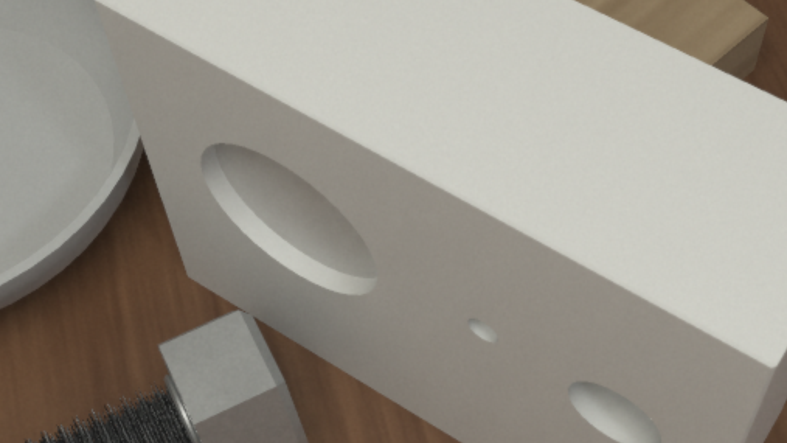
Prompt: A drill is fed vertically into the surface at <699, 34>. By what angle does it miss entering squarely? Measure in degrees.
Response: 0

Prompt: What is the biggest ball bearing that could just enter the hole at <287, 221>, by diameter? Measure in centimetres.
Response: 3.9

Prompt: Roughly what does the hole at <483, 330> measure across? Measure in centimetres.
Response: 0.6

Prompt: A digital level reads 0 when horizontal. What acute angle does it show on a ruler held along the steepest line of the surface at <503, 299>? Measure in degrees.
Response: 90

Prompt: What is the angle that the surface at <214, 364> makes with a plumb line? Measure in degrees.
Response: 90

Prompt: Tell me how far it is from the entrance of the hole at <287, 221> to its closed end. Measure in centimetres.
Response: 0.4

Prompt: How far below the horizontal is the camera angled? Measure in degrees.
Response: 59

